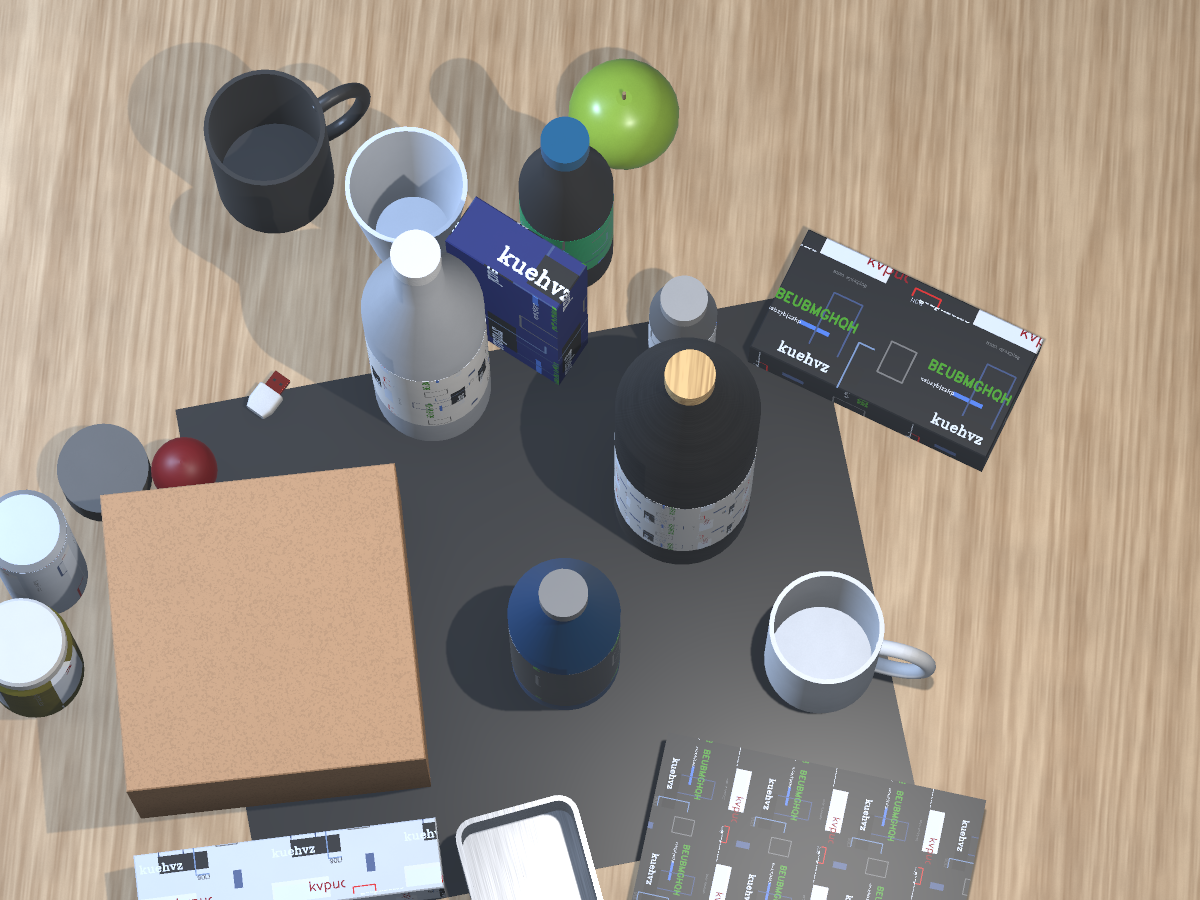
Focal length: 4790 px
The image puts the spot at pixel 187,665 at a depth of 298 cm.
From the lens, the cup at pixel 405,186 is about 314 cm away.
The distance from the camera to the ball at pixel 183,464 is 307 cm.
As the crow flies, the cup at pixel 405,186 to the can at pixel 39,551 is 37 cm.
